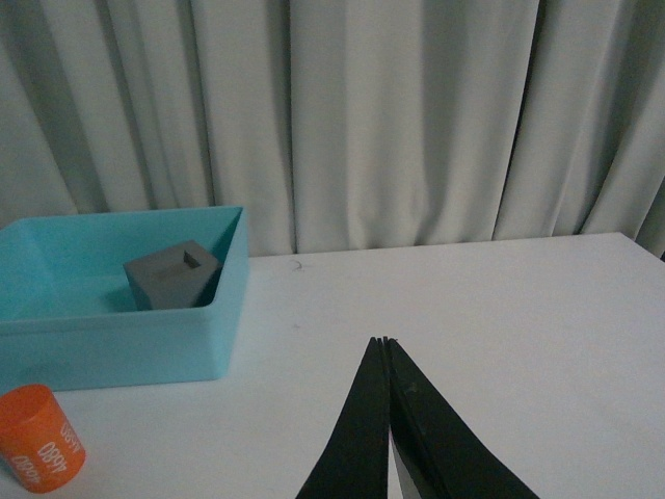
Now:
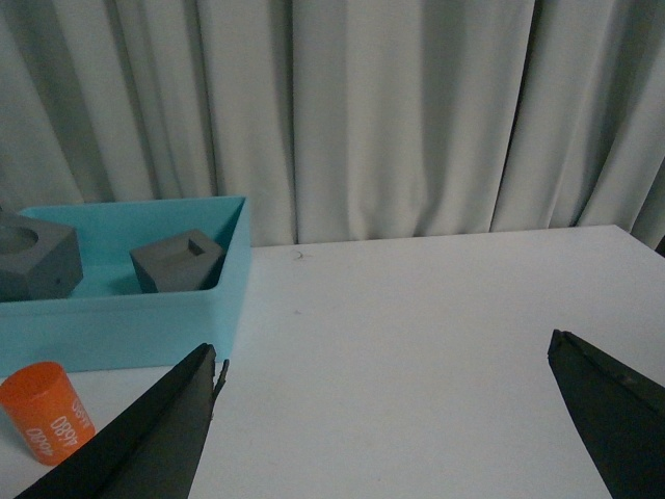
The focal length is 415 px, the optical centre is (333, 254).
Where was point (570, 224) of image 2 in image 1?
[574, 231]
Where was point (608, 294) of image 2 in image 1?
[614, 305]
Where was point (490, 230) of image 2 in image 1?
[493, 238]
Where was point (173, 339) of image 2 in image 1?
[167, 357]
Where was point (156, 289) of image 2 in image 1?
[150, 304]
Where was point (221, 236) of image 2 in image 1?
[218, 248]
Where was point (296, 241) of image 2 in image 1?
[295, 251]
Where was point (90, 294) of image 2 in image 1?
[84, 307]
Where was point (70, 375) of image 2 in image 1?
[60, 396]
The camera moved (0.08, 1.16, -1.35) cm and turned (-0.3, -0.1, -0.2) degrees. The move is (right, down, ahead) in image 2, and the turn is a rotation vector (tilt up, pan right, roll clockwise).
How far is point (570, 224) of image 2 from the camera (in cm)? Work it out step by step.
In image 1: (574, 231)
Lens distortion: small
Without the rotation = (574, 231) rotated by (0.3, 0.1, 0.2) degrees = (575, 230)
Parallax in y = 230 - 224 = 6 px, too small to triangulate
Depth: about 70.5 cm
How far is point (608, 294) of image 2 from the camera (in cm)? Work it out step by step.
In image 1: (614, 305)
Lens distortion: small
Without the rotation = (614, 305) rotated by (0.3, 0.1, 0.2) degrees = (615, 304)
Parallax in y = 304 - 294 = 10 px
Pixels from centre = 304 - 254 = 50 px
Depth = (focal length * move down - pixels from centre * move ahead) / parallax = (415 * 1.16 - 50 * (-1.35)) / 10 = (481.4 - (-67.5)) / 10 = 548.9 / 10 = 54.9 cm
